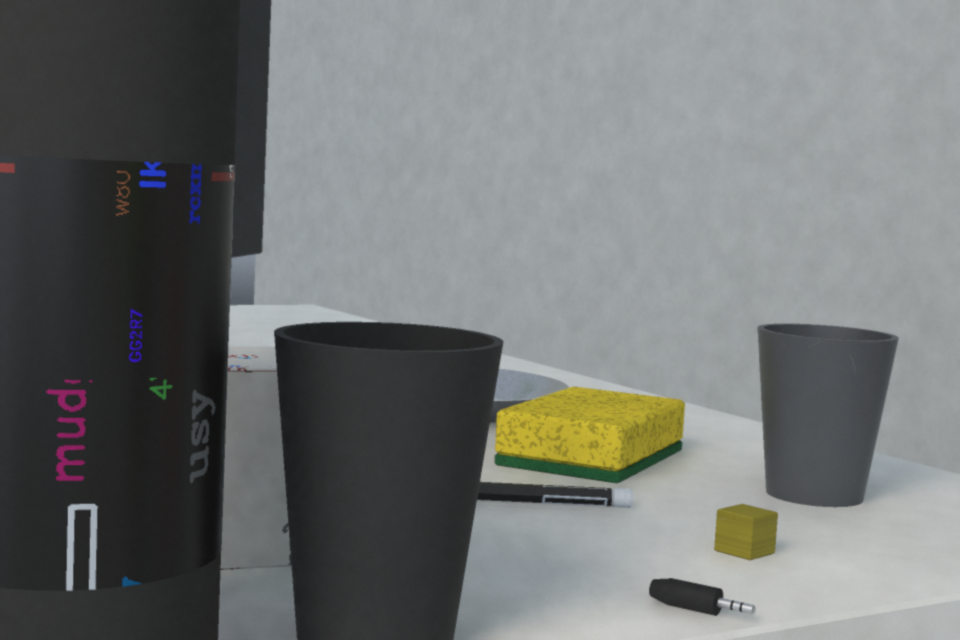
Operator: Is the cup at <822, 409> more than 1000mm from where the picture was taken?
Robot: No.
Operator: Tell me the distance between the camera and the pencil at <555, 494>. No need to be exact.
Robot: 683mm.
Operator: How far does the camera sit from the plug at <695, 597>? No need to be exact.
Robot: 527mm.
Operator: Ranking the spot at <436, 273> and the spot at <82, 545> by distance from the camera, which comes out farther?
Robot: The spot at <436, 273>.
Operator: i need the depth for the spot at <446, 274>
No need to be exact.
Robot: 4717mm.
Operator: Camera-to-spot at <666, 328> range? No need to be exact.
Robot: 3913mm.
